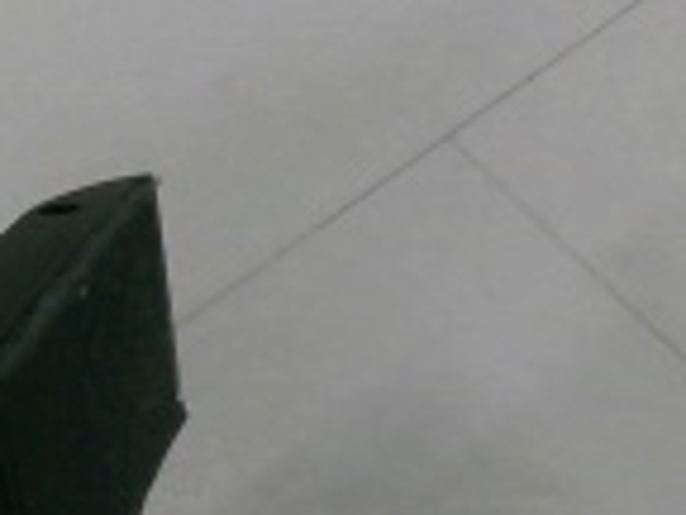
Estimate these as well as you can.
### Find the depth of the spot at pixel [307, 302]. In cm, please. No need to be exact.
14 cm

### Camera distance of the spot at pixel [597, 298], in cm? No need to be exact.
14 cm

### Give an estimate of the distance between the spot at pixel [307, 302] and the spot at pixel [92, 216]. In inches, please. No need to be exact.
2 in

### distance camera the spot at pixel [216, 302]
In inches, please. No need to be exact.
6 in

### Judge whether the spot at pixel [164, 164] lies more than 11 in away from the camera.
nope

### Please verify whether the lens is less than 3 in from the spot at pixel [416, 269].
nope

